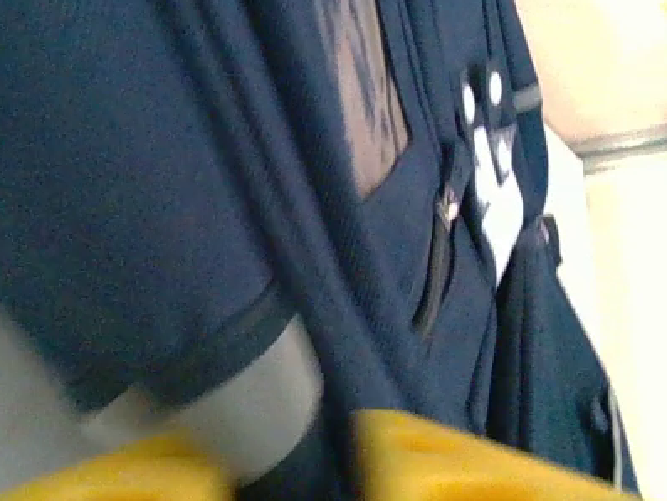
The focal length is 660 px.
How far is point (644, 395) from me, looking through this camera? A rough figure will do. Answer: 0.69 metres.
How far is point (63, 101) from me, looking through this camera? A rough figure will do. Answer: 0.07 metres.
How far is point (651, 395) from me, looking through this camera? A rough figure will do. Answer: 0.69 metres.
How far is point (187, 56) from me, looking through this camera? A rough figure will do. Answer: 0.08 metres.
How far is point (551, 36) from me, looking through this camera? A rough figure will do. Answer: 0.51 metres.
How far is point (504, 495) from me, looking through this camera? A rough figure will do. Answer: 0.07 metres.
